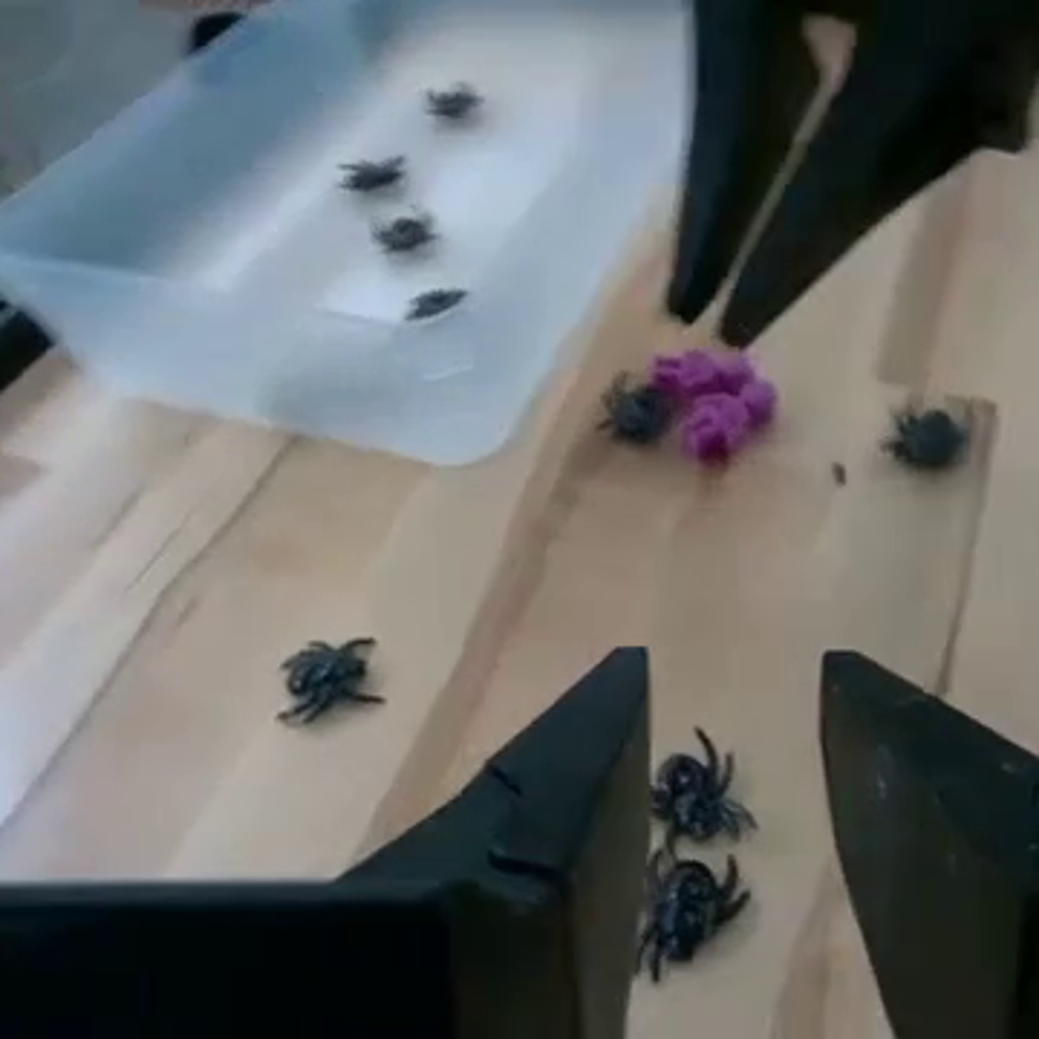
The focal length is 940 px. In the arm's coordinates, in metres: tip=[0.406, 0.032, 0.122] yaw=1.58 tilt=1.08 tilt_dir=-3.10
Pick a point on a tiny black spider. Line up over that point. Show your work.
Tiny black spider: at (636, 405)
Going straight down, the gripper lands at: (737, 1000)
Offset right in the picture ≈ -0.024 m
Offset up in the picture ≈ 0.183 m
Picture right, in the arm's axes = (cos(yaw), sin(yaw)) = (cos(1.58), sin(1.58)) = (-0.009, 1.000)
Picture up, in the arm's axes = (-sin(yaw), cos(yaw)) = (-1.000, -0.009)
Move = offset right * picture right + offset up * picture up = -0.024 * (-0.009, 1.000) + 0.183 * (-1.000, -0.009) = (-0.183, -0.026) m
Target = tip + move = (0.406, 0.032) + (-0.183, -0.026) = (0.223, 0.006) m
Distance to move = sqrt((-0.183)^2 + (-0.026)^2) = 0.185 m
Already lined up (within 0.02 m)? 0.185 >= 0.02, so no
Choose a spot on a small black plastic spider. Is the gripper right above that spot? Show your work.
Small black plastic spider: at (699, 812)
Going straight down, the gripper lands at: (737, 1000)
Offset right in the picture ≈ -0.008 m
Offset up in the picture ≈ 0.041 m
Picture right, in the arm's axes = (cos(yaw), sin(yaw)) = (cos(1.58), sin(1.58)) = (-0.009, 1.000)
Picture up, in the arm's axes = (-sin(yaw), cos(yaw)) = (-1.000, -0.009)
Move = offset right * picture right + offset up * picture up = -0.008 * (-0.009, 1.000) + 0.041 * (-1.000, -0.009) = (-0.041, -0.008) m
Target = tip + move = (0.406, 0.032) + (-0.041, -0.008) = (0.365, 0.024) m
Distance to move = sqrt((-0.041)^2 + (-0.008)^2) = 0.042 m
Lined up (within 0.02 m)? 0.042 >= 0.02, so no
